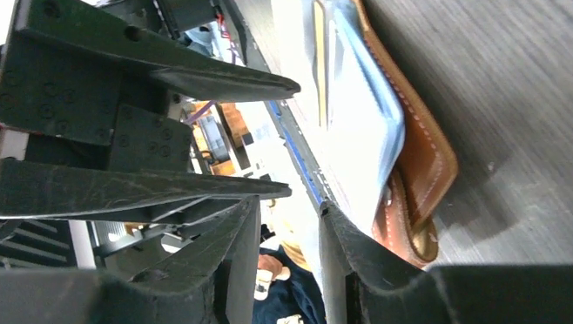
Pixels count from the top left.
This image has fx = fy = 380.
how much behind the spot at pixel (508, 262) is the spot at pixel (81, 151) -> 6.7 centimeters farther.
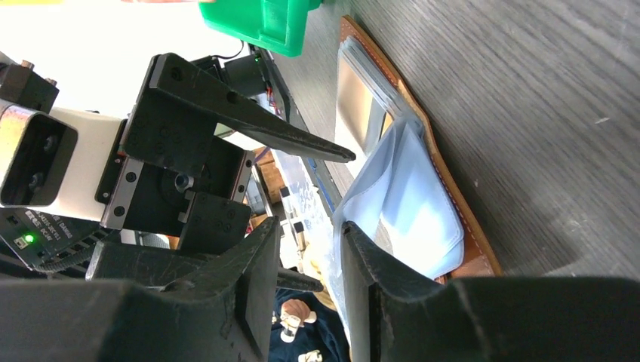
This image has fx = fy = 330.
how much behind the spot at pixel (591, 149) is the spot at pixel (57, 182) -> 8.5 centimeters farther.
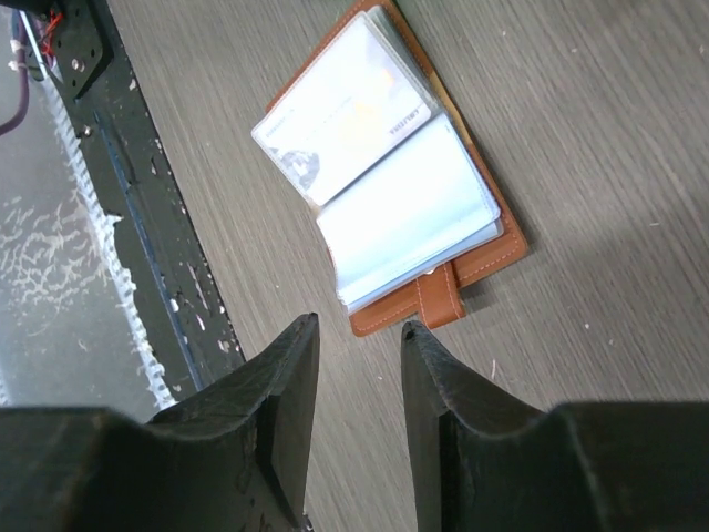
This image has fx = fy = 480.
how much behind the spot at pixel (676, 190) is the spot at pixel (374, 50) -> 4.0 centimeters farther.
